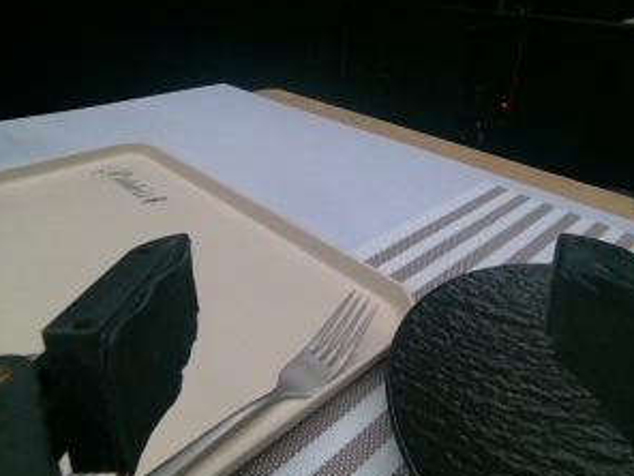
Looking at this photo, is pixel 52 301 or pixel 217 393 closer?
pixel 217 393

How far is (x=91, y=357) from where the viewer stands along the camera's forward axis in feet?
0.205

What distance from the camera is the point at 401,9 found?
1.289 meters

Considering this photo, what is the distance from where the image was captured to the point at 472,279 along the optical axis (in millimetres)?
273

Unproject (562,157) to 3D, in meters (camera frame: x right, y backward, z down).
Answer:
(0.840, -1.564, -0.275)

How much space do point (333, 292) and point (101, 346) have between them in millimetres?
236

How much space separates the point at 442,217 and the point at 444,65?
1437 millimetres

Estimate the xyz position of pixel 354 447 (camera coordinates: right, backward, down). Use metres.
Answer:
(0.017, -0.205, 0.092)

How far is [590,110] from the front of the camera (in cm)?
146.3

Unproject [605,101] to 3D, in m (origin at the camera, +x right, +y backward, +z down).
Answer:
(0.910, -1.432, -0.430)

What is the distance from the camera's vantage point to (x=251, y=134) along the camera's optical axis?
55.0 cm

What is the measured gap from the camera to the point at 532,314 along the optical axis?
0.855 ft

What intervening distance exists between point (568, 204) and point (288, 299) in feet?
0.916

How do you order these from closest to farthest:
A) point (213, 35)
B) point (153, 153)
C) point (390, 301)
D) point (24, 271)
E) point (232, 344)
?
1. point (232, 344)
2. point (390, 301)
3. point (24, 271)
4. point (153, 153)
5. point (213, 35)

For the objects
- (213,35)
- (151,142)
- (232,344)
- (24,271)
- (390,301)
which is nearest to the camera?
(232,344)

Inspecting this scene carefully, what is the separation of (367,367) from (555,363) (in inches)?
3.80

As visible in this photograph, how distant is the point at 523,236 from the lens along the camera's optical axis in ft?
1.176

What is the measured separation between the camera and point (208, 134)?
54.6 cm

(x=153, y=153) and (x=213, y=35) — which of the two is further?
(x=213, y=35)

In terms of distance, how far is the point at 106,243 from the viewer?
1.110ft

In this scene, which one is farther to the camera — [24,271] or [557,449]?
[24,271]

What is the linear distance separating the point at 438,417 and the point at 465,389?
2.6 cm

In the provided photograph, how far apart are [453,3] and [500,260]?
51.97 inches
